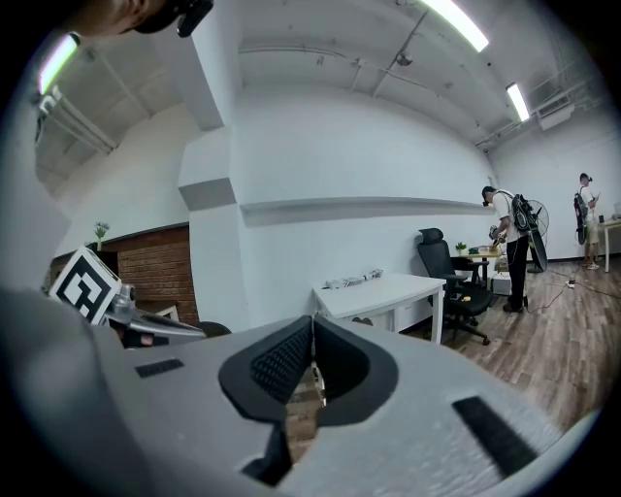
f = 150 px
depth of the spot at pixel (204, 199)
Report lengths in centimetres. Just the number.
94.1
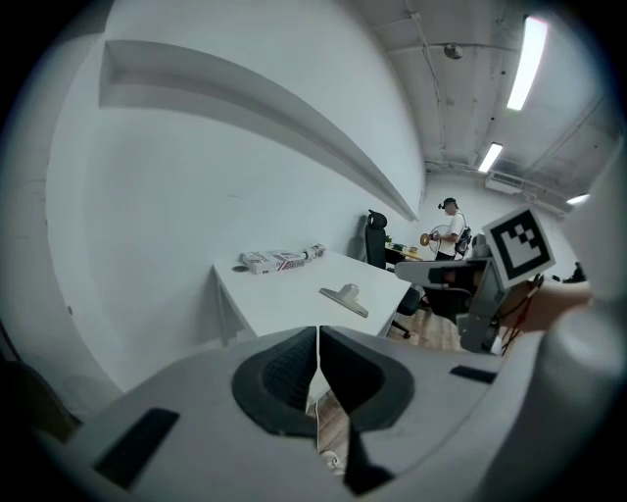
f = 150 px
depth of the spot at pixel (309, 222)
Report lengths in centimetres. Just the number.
91.4
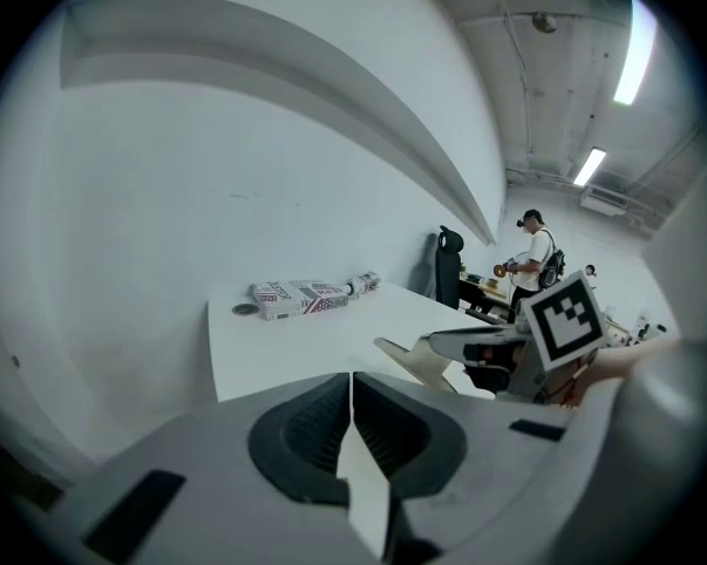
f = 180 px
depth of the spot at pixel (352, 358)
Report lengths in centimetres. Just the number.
32.5
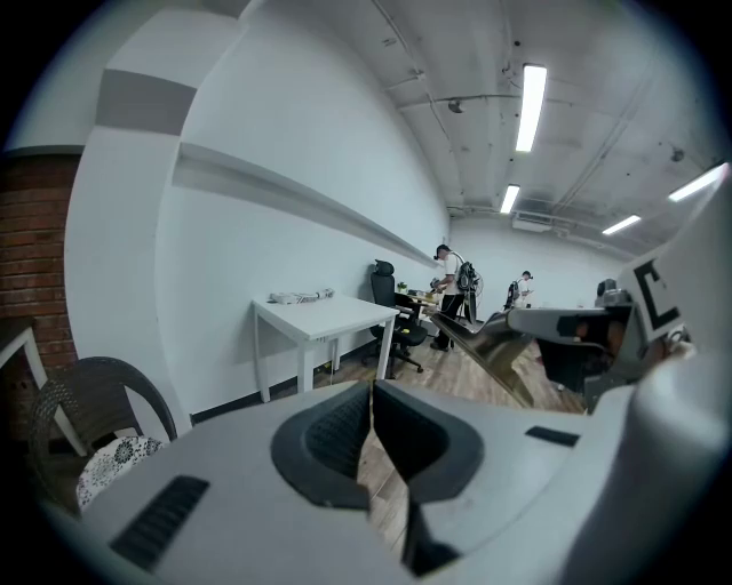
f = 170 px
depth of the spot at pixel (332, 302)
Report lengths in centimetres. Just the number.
125.3
